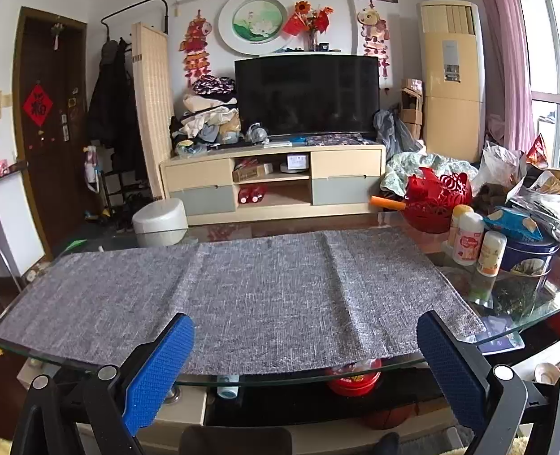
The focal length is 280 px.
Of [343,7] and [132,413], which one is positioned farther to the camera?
[343,7]

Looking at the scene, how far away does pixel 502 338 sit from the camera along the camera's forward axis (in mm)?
422

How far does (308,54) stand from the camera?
1.793 meters

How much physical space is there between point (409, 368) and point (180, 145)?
1930 mm

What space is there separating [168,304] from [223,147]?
1594mm

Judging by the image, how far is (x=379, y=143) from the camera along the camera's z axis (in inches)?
67.34

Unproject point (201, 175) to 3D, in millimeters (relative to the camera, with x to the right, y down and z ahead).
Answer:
(-518, -344, 1758)

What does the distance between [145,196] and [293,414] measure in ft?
7.144

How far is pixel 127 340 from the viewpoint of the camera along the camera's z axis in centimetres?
37.7

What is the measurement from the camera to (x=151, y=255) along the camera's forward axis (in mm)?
648

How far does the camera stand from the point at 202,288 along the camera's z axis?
50.5 cm

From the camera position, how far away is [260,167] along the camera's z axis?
1.848 meters

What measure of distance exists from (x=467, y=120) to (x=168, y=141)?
2188 millimetres

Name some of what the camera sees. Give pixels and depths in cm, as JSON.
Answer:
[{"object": "cloth", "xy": [259, 294], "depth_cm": 47.5}, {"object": "basket", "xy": [436, 198], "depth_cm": 60.0}, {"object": "blue tin", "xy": [528, 258], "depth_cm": 39.0}, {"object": "bin", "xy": [236, 451], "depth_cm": 33.4}]

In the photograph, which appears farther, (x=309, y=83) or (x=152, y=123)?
(x=309, y=83)

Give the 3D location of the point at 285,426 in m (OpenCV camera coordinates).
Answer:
(0.003, 0.346, 0.390)

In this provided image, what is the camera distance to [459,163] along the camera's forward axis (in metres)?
1.525

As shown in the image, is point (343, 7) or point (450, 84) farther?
point (343, 7)
